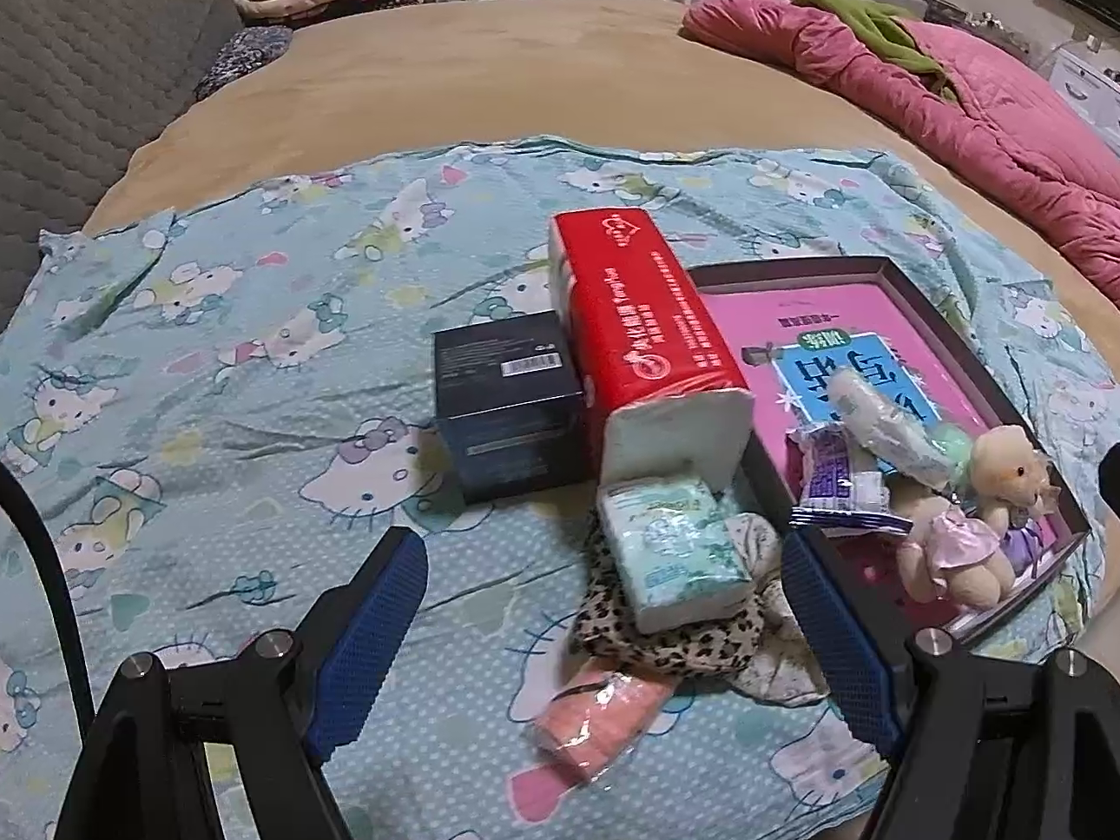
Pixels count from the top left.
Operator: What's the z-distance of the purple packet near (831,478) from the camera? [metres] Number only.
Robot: 0.243
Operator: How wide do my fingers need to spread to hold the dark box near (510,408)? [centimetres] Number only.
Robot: 7.3
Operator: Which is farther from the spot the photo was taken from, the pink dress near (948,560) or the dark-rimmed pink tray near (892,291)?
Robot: dark-rimmed pink tray
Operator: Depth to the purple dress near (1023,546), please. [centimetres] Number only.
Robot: 23.4
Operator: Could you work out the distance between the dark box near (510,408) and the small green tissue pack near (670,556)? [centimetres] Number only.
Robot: 10.3
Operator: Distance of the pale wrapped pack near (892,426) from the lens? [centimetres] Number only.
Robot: 22.9
